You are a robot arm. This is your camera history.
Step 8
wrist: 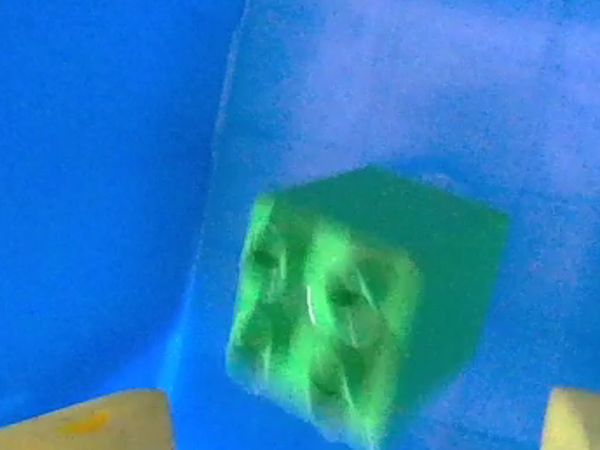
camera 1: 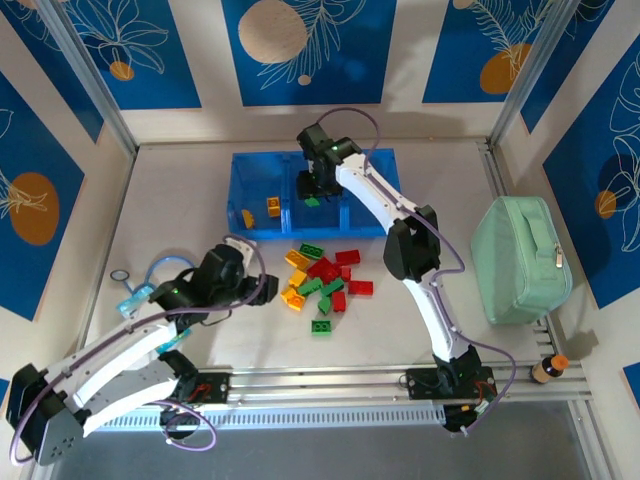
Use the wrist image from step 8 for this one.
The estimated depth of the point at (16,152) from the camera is 11.1 centimetres.
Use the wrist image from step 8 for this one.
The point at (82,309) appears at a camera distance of 14.5 centimetres.
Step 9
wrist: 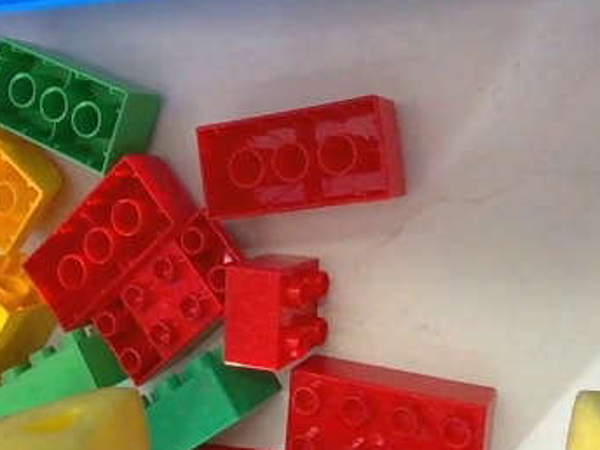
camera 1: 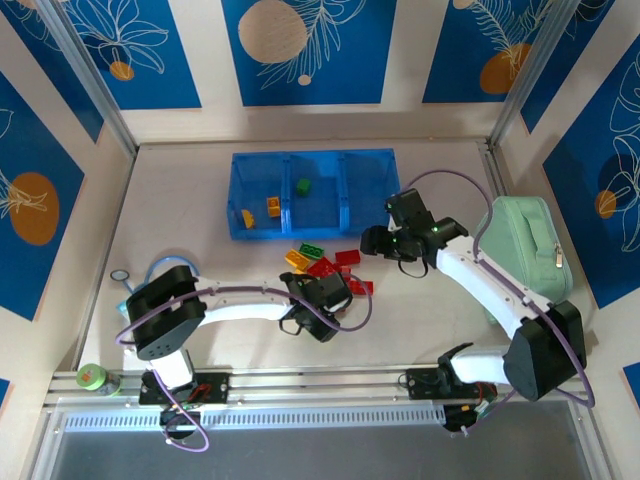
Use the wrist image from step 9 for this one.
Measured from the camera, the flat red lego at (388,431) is 21.2 centimetres away.
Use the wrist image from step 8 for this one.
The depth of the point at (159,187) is 16.5 centimetres.
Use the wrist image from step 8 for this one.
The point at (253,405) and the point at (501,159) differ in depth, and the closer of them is the point at (501,159).
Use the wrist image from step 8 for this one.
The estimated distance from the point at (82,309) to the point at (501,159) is 10.7 centimetres.
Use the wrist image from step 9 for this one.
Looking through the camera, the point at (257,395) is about 23.5 centimetres away.
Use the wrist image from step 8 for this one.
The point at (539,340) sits 18.1 centimetres from the camera.
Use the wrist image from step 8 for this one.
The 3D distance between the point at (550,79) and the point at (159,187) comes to 10.2 centimetres.
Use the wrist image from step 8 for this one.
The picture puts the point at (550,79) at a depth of 17.0 centimetres.
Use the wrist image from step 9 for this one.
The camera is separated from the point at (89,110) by 25.2 centimetres.
